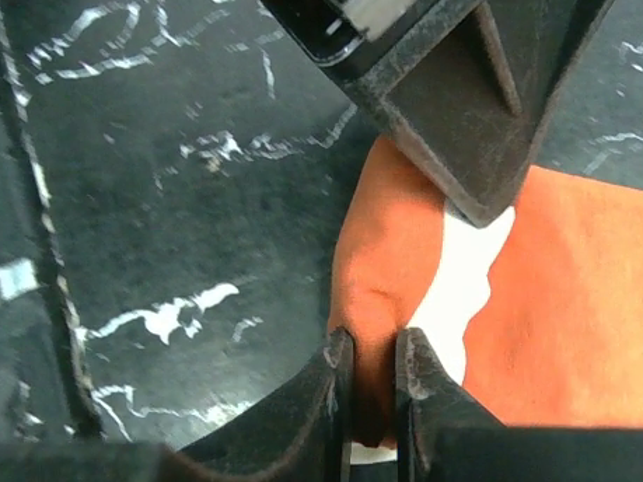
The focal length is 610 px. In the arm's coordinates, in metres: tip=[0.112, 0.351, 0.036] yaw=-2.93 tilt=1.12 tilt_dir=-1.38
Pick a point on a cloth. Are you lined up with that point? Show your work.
Cloth: at (635, 308)
Where the gripper would land if lowered straight down: (375, 341)
Offset right in the image: about 0.073 m
Offset up in the image: about 0.011 m
Image right, in the arm's axes = (cos(yaw), sin(yaw)) = (cos(-2.93), sin(-2.93)) = (-0.978, -0.210)
Image up, in the arm's axes = (-sin(yaw), cos(yaw)) = (0.210, -0.978)
Move = offset right * image right + offset up * image up = 0.073 * (-0.978, -0.210) + 0.011 * (0.210, -0.978) = (-0.069, -0.026) m
New position = tip + move = (0.112, 0.351) + (-0.069, -0.026) = (0.043, 0.325) m
Distance to move = sqrt((-0.069)^2 + (-0.026)^2) = 0.074 m
Lined up (within 0.02 m)? 0.074 >= 0.02, so no
